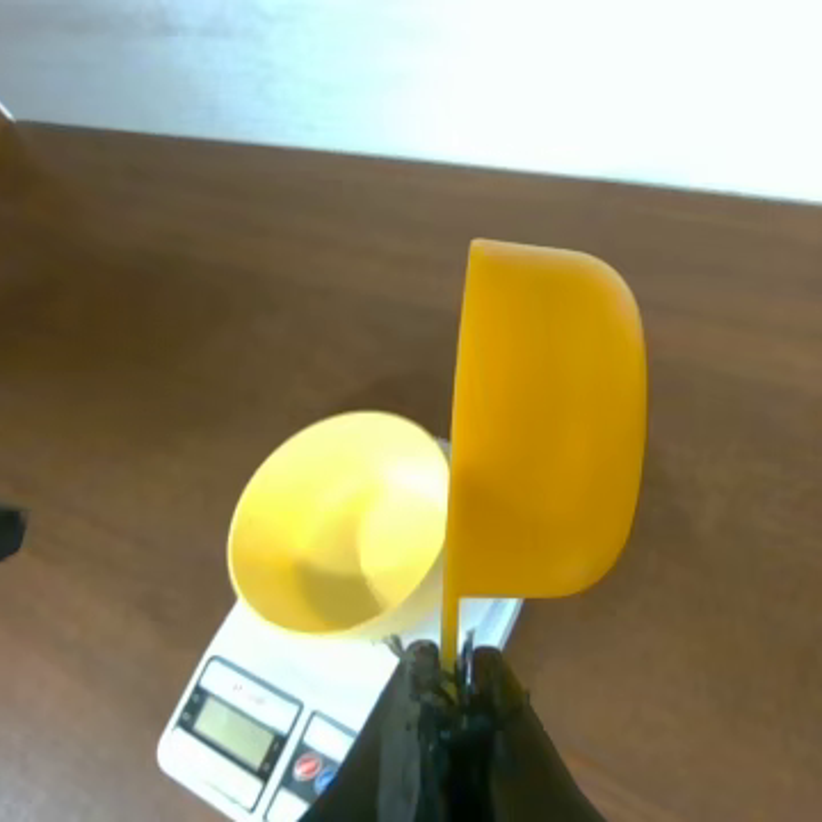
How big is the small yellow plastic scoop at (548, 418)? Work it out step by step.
Real span ~ 4.9 cm
Edges: (536, 596), (561, 250)
Span in pixels = sqrt((561 - 536)**2 + (596 - 250)**2) = 347 px
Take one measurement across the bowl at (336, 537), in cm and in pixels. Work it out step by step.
Real span ~ 11.4 cm
Edges: (329, 636), (344, 413)
Span in pixels = sqrt((344 - 329)**2 + (636 - 413)**2) = 224 px
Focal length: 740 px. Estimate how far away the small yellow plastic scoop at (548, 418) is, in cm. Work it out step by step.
Distance from the camera = focal length * real span / span in pixels = 740 * 4.9 / 347 = 10.4 cm
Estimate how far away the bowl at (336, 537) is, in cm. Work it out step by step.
Distance from the camera = focal length * real span / span in pixels = 740 * 11.4 / 224 = 37.7 cm
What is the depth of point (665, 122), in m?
0.504
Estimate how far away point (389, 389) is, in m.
0.514
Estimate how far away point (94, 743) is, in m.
0.427
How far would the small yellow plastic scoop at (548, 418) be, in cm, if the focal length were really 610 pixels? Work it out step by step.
Distance from the camera = focal length * real span / span in pixels = 610 * 4.9 / 347 = 8.6 cm
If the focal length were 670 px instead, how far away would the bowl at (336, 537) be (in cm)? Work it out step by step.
Distance from the camera = focal length * real span / span in pixels = 670 * 11.4 / 224 = 34.1 cm
